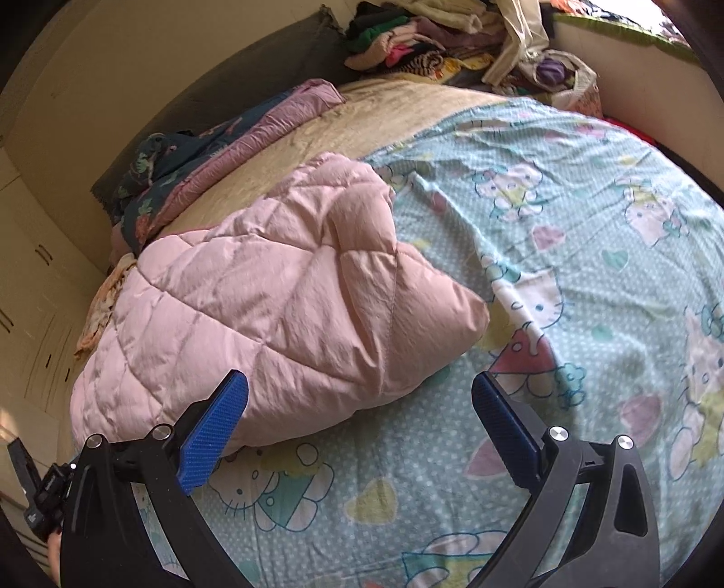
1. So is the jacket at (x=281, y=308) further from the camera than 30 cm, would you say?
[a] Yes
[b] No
b
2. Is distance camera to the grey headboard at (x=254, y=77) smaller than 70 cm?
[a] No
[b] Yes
a
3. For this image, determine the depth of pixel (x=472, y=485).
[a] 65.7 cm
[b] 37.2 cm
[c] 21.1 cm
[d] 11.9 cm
d
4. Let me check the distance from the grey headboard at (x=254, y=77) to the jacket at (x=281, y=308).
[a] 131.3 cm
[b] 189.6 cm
b
